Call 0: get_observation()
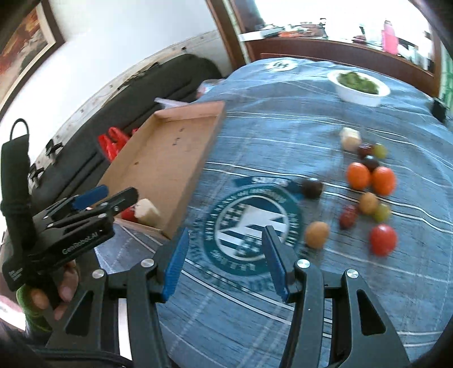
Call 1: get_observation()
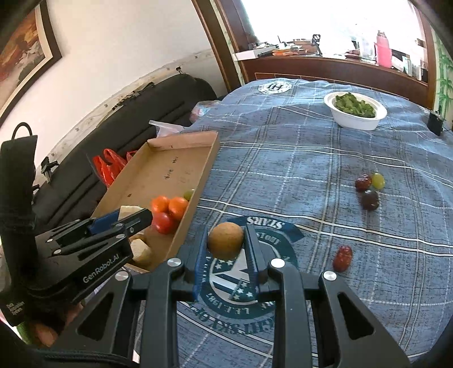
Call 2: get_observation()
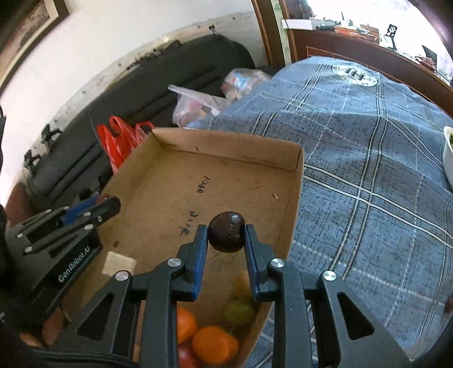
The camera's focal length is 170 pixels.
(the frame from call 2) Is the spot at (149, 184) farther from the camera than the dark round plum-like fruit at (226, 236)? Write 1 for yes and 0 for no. 1
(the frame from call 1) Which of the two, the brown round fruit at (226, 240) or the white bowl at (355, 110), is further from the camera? The white bowl.
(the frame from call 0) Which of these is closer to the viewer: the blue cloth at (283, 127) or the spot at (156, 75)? The blue cloth at (283, 127).
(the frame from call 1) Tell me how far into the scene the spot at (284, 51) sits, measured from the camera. 0.692 metres.
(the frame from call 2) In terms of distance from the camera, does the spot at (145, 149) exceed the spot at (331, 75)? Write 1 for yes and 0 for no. 0
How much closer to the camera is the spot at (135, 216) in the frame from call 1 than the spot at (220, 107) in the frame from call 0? 0.204 metres.
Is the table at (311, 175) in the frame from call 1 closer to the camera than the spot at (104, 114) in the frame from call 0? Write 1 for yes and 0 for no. 1
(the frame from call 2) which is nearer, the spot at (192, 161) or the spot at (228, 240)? The spot at (228, 240).
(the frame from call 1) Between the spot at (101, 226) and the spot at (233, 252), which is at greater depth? The spot at (101, 226).
